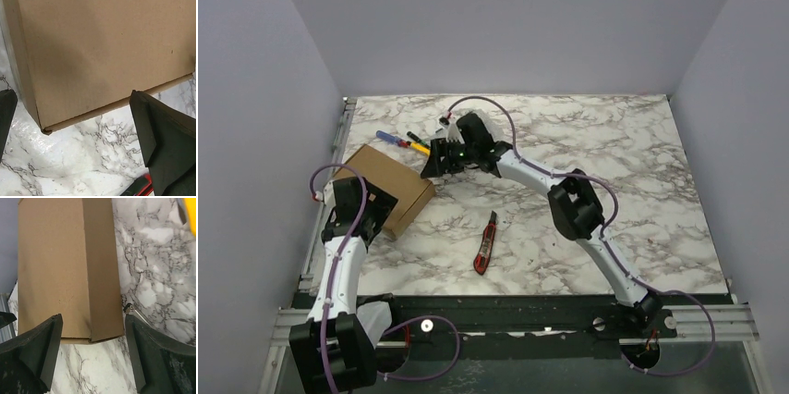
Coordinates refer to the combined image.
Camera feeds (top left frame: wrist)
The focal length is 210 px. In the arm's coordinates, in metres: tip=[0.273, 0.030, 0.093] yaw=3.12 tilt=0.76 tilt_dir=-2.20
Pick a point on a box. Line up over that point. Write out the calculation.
Box: pixel (102, 17)
Spot straight below the gripper: (61, 87)
Offset right in the image ≈ 0.035 m
Offset up in the image ≈ 0.052 m
Image right, in the arm's axes = (cos(yaw), sin(yaw)) = (cos(3.12), sin(3.12)) = (-1.000, 0.022)
Image up, in the arm's axes = (-sin(yaw), cos(yaw)) = (-0.022, -1.000)
Move = offset right × image right + offset up × image up = 0.035 × (-1.000, 0.022) + 0.052 × (-0.022, -1.000) = (-0.036, -0.051) m
Goal = tip + move = (0.273, 0.030) + (-0.036, -0.051) = (0.237, -0.021) m
Distance to move = √((-0.036)² + (-0.051)²) = 0.062 m
Lined up before the move (within 0.02 m)? 0.062 ≥ 0.02, so no
